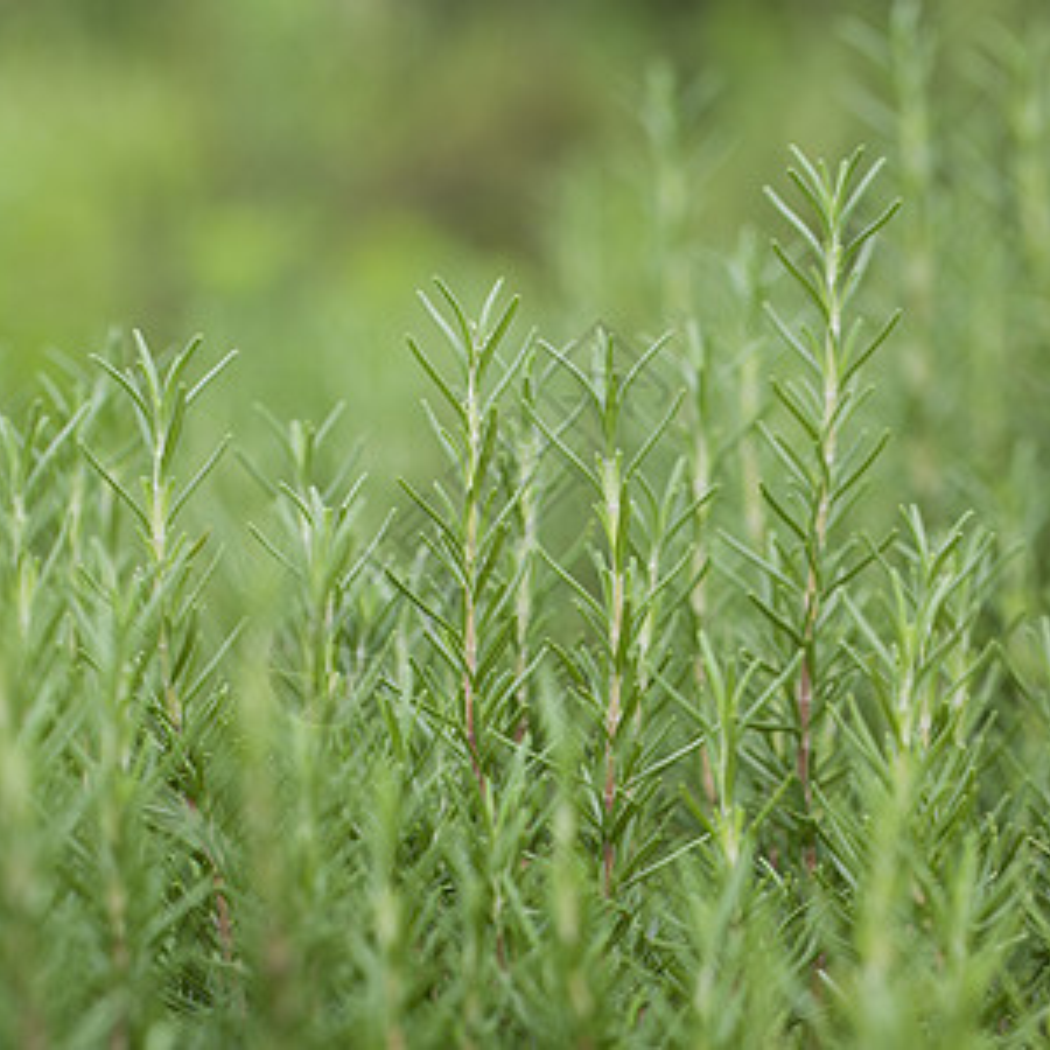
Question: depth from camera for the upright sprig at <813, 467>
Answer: Around 607 millimeters

